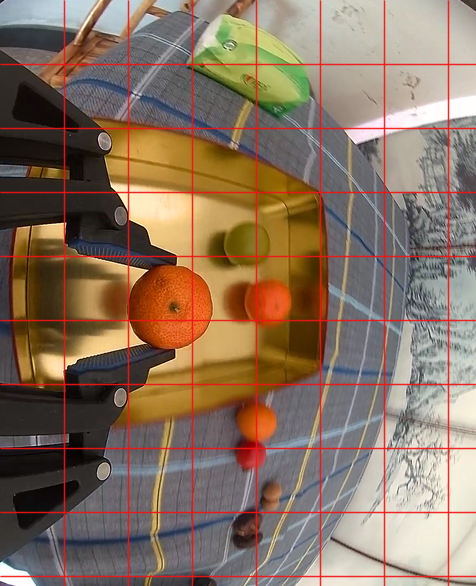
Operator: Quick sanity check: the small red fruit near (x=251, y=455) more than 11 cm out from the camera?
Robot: Yes
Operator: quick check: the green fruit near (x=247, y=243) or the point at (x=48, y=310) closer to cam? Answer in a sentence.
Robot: Of the green fruit near (x=247, y=243) and the point at (x=48, y=310), the shallower in depth is the point at (x=48, y=310).
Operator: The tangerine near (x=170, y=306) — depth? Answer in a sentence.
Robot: The z-distance from the camera to the tangerine near (x=170, y=306) is 10.7 cm.
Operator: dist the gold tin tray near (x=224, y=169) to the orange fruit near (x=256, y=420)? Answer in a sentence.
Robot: The actual distance between the gold tin tray near (x=224, y=169) and the orange fruit near (x=256, y=420) is close to 21.8 cm.
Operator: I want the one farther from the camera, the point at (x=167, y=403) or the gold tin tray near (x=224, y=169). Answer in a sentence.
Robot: Measured from the camera, the farther of the point at (x=167, y=403) and the gold tin tray near (x=224, y=169) is the gold tin tray near (x=224, y=169).
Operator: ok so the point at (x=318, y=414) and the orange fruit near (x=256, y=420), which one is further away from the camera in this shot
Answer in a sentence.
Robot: As for the point at (x=318, y=414) and the orange fruit near (x=256, y=420), the farther away is the point at (x=318, y=414).
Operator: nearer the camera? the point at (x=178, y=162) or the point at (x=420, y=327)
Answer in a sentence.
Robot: In this photo, of the point at (x=178, y=162) and the point at (x=420, y=327), the one closer to the camera is the point at (x=178, y=162).
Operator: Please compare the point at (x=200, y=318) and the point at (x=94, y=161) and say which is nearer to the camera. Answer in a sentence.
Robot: Of the point at (x=94, y=161) and the point at (x=200, y=318), the one nearer the lens is the point at (x=94, y=161).
